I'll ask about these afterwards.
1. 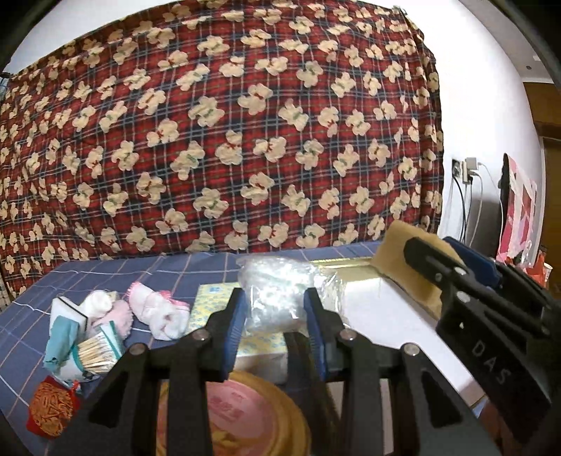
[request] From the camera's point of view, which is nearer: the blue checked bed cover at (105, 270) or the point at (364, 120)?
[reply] blue checked bed cover at (105, 270)
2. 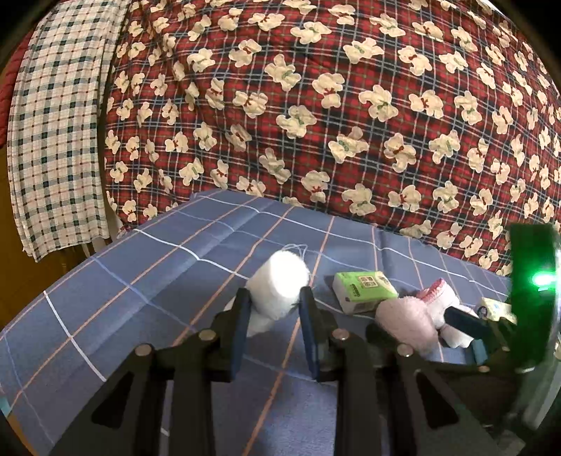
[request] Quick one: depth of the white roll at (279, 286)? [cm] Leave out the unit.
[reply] 10.8
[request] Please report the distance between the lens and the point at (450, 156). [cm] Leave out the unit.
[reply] 29.4
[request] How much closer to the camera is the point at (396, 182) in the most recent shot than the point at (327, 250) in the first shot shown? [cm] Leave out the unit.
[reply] 16.4
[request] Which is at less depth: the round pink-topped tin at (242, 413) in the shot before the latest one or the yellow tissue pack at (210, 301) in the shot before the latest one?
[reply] round pink-topped tin
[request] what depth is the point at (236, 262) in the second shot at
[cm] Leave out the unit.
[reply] 26.5
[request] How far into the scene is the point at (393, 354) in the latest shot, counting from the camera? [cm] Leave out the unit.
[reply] 6.4
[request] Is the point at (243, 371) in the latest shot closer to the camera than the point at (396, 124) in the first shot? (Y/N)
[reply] Y
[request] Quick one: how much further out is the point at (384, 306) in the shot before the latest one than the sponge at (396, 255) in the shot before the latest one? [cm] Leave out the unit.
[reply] 14.2
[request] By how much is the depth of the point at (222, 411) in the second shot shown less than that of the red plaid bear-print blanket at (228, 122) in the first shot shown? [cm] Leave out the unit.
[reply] 28.9
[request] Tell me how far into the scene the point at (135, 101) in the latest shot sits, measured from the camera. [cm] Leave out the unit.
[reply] 44.4
